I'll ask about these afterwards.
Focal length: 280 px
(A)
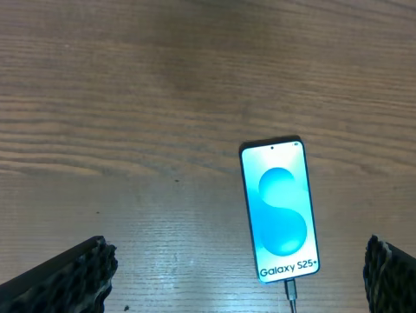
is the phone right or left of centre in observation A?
Right
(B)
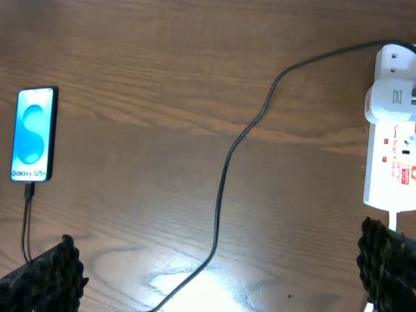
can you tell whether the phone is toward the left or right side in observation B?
Left
